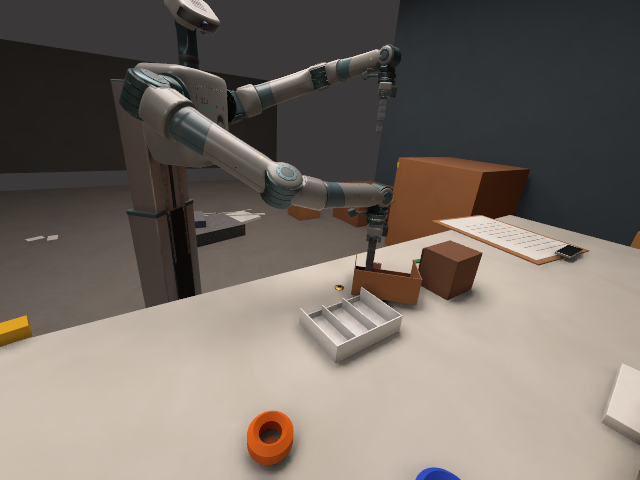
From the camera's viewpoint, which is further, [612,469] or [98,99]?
[98,99]

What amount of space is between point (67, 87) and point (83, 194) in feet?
8.607

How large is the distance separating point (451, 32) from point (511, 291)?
3659 mm

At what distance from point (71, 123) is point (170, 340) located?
7.135 metres

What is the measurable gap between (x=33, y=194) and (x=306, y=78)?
5.169m

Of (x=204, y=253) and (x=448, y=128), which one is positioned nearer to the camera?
(x=204, y=253)

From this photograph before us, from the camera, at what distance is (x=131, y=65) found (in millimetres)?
5800

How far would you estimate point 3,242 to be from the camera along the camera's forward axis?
2.764 metres

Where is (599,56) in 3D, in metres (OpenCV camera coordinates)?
(2.379, -1.562, 2.429)

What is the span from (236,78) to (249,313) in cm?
767.5

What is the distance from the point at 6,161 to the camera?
527.9cm

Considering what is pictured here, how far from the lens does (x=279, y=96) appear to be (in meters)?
1.227

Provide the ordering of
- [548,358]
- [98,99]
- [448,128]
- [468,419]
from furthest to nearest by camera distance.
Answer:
[98,99] > [448,128] > [548,358] > [468,419]

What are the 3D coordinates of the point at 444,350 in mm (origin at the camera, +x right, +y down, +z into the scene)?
(312, 277, 714)

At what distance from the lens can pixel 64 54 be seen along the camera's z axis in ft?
17.140

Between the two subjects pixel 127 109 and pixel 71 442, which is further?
pixel 127 109

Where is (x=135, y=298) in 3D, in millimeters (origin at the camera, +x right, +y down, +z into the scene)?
(-1353, 429, 2094)

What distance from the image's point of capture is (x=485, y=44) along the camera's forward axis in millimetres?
3113

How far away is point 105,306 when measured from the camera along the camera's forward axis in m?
1.986

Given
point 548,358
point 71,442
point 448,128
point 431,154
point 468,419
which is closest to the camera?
point 71,442

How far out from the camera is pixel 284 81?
1217mm

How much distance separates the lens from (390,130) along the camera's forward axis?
4.344 meters

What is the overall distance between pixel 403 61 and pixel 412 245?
370.1 centimetres
